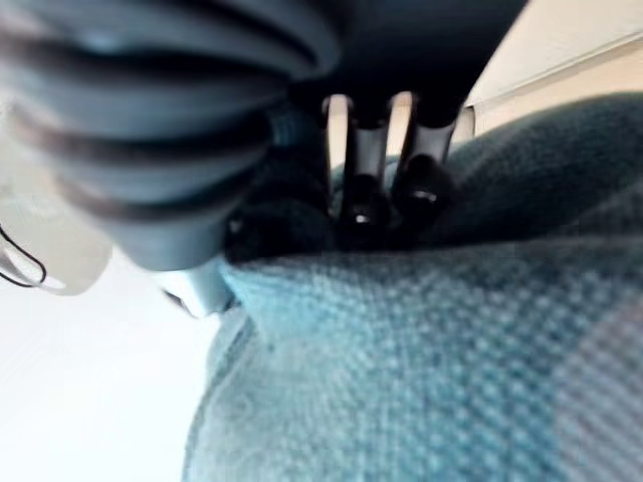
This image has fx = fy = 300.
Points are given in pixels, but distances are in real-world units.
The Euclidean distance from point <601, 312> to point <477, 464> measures 27 mm.
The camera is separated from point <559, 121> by 66 mm.
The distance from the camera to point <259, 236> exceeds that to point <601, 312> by 29 mm.
